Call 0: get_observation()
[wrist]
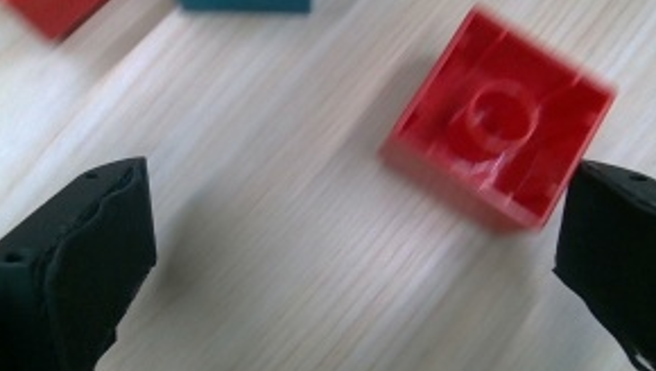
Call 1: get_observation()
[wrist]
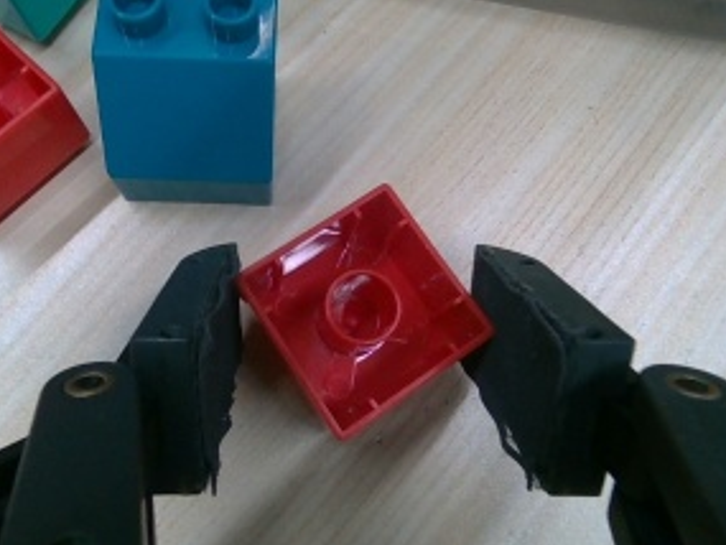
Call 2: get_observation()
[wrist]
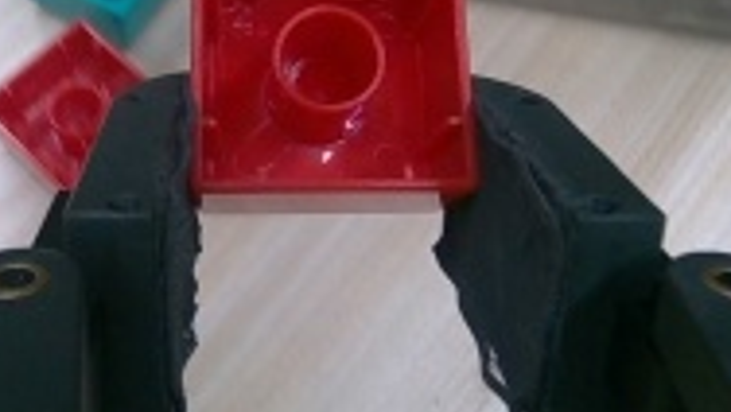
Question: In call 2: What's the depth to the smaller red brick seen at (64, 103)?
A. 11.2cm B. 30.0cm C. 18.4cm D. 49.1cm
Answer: C

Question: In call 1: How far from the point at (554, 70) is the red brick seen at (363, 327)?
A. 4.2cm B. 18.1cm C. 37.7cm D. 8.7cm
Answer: D

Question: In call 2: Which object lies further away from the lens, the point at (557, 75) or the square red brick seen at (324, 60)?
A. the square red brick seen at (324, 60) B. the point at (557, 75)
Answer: B

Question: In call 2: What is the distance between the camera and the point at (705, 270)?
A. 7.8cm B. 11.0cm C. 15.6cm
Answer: A

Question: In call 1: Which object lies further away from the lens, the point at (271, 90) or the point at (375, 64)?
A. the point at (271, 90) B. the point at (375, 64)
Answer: B

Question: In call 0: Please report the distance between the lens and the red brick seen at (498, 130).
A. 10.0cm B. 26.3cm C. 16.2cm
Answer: A

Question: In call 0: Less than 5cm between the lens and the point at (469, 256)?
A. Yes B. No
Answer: B

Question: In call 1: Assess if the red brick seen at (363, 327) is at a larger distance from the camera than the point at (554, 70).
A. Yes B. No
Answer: B

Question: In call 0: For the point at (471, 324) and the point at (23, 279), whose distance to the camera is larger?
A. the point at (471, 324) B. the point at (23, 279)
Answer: A

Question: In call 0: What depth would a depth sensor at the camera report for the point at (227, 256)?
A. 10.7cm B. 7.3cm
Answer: A

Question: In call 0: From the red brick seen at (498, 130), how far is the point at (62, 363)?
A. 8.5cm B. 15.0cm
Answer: A

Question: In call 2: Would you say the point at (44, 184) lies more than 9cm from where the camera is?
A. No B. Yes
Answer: B

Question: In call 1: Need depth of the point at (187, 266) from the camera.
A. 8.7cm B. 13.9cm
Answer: A

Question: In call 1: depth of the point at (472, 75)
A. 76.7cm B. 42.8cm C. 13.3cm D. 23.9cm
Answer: C

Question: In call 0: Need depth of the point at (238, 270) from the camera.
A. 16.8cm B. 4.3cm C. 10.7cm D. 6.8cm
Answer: C

